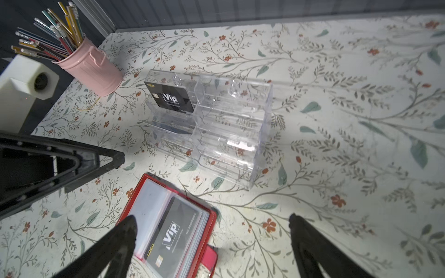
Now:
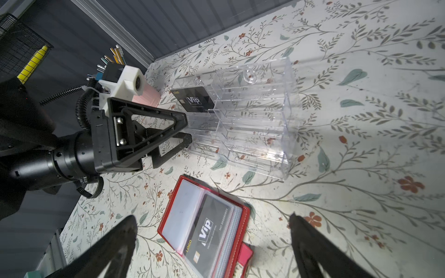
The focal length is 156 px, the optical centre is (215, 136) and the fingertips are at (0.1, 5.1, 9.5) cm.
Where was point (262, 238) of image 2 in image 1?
[225, 241]
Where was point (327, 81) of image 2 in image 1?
[292, 106]
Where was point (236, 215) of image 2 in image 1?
[204, 219]
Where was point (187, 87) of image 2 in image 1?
[166, 85]
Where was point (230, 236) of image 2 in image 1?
[196, 240]
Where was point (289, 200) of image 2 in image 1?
[252, 207]
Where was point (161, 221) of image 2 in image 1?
[117, 222]
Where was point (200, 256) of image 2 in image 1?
[163, 260]
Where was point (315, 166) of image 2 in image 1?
[275, 179]
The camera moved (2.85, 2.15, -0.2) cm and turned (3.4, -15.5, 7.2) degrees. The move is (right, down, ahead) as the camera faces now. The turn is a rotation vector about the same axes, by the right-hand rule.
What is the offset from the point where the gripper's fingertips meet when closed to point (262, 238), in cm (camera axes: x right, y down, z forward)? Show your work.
Match in image 1: (225, 241)
Lens distortion: small
Without the rotation = (225, 241) rotated by (-3.4, 15.5, -7.2) degrees = (286, 258)
Shift in x = 286 − 262 = 24 px
Pixels from centre = 286 − 215 = 71 px
Depth = (focal length × move right − pixels from centre × move ahead) ÷ shift = (156 × 2.85 − 71 × (-0.2)) ÷ 24 = (444.6 − (-14.2)) ÷ 24 = 458.8 ÷ 24 = 19.1 cm
Right of the camera ≈ 5.7 cm
Down from the camera ≈ 11.7 cm
From the fingertips = (right, down, depth) − fingertips = (5.7, 11.7, 19.1) − (0.1, 5.1, 9.5) = (5.6, 6.6, 9.6) cm
Is that point where the fingertips would close? no
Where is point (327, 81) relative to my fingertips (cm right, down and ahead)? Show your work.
Match in image 1: (292, 106)
Lens distortion: small
Without the rotation = (292, 106) rotated by (-3.4, 15.5, -7.2) degrees = (348, 97)
Shift in x = 348 − 327 = 21 px
Pixels from centre = 348 − 215 = 133 px
Depth = (focal length × move right − pixels from centre × move ahead) ÷ shift = (156 × 2.85 − 133 × (-0.2)) ÷ 21 = (444.6 − (-26.6)) ÷ 21 = 471.2 ÷ 21 = 22.4 cm
Right of the camera ≈ 16.2 cm
Down from the camera ≈ -7.4 cm
From the fingertips = (right, down, depth) − fingertips = (16.2, -7.4, 22.4) − (0.1, 5.1, 9.5) = (16.1, -12.5, 12.9) cm
Is that point where the fingertips would close? no
